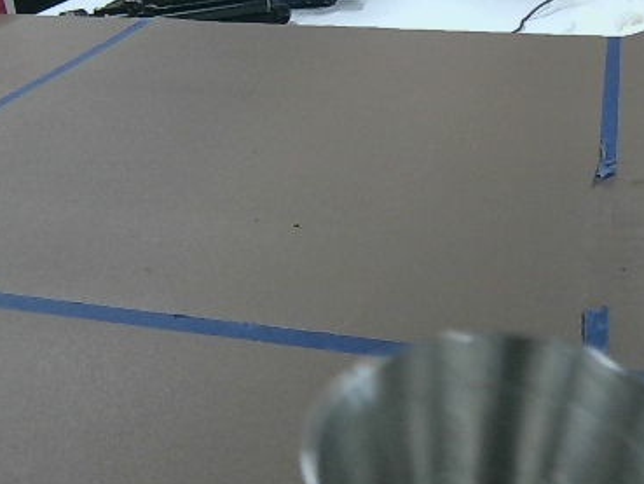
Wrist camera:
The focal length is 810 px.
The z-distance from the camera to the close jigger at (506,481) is 24.5 centimeters.
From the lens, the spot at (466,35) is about 63.3 centimeters away.
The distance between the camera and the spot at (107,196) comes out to 44.1 centimeters.
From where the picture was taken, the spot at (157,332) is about 33.4 centimeters away.
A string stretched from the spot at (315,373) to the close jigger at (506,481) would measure 8.6 centimeters.
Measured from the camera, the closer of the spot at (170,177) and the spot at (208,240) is the spot at (208,240).
